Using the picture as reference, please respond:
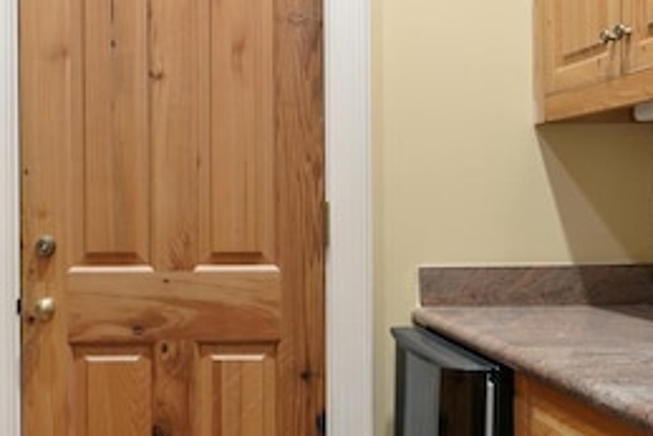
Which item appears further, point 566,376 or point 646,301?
point 646,301

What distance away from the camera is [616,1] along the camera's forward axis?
1.79 metres

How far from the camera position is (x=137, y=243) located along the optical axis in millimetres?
1974

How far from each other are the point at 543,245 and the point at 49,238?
124 centimetres

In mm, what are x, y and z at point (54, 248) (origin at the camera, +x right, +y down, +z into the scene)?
(-667, 74, 1934)

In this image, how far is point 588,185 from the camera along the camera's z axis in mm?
2223

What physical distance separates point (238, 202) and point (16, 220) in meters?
0.55

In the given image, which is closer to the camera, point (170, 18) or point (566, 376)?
point (566, 376)

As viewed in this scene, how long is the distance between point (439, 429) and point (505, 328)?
0.84 feet

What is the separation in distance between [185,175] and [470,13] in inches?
32.3

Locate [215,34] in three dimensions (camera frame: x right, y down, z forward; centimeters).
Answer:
(-28, -45, 200)

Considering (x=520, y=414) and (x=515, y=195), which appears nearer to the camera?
(x=520, y=414)

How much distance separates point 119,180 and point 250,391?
0.61 meters

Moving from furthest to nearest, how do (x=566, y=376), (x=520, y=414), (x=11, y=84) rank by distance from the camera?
(x=11, y=84) → (x=520, y=414) → (x=566, y=376)

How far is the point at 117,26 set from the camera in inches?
77.0

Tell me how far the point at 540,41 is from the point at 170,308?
112cm

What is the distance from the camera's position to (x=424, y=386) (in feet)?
5.95

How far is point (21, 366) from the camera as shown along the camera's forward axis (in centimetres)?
192

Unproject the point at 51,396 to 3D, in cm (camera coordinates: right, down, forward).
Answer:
(-67, 44, 193)

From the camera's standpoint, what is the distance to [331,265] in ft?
6.75

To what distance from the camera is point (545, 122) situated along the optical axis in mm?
2158

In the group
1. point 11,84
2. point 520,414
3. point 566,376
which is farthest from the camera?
point 11,84

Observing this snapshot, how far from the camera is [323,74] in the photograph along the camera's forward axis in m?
2.05
